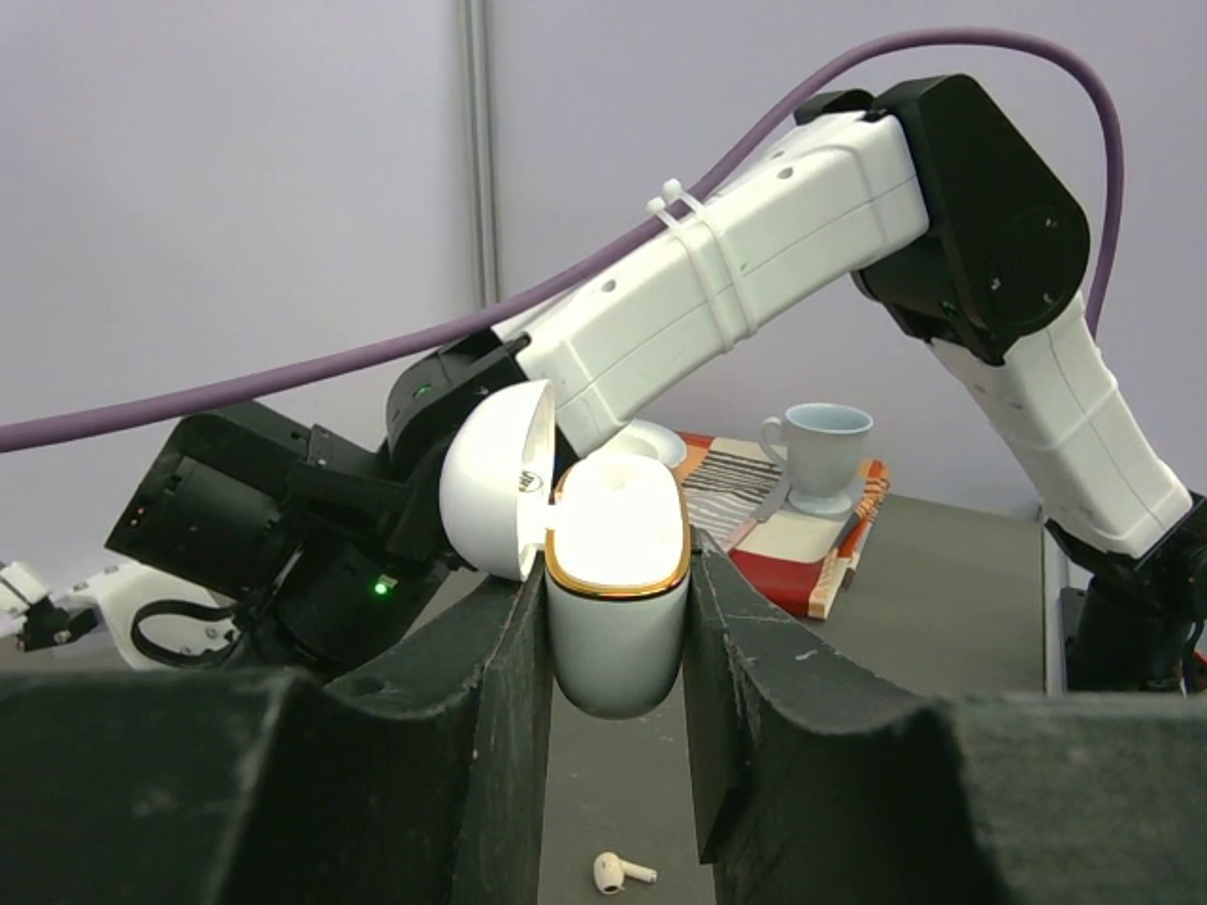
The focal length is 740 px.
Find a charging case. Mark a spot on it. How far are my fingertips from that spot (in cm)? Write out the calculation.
Where the fingertips would meet: at (617, 548), depth ≈ 14.9 cm
Charging case: at (610, 528), depth ≈ 11.7 cm
Ahead = object depth - fingertip depth = 11.7 - 14.9 = -3.2 cm
Right of the fingertips ≈ -0.1 cm
Down from the fingertips ≈ -0.7 cm
Distance = sqrt(ahead^2 + right^2 + down^2) = sqrt((-3.2)^2 + (-0.1)^2 + (-0.7)^2) = 3.3 cm
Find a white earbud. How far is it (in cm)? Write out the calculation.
Position in the image: (610, 868)
Opposite edges: (595, 872), (655, 872)
Size in pixels = 655 - 595 = 60 px
Physical size ≈ 3.1 cm
Depth = focal length * physical size / size in pixels = 740 * 3.1 / 60 = 38.2 cm
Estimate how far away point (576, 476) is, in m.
0.129
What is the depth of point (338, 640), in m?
0.291
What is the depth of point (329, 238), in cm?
79.4
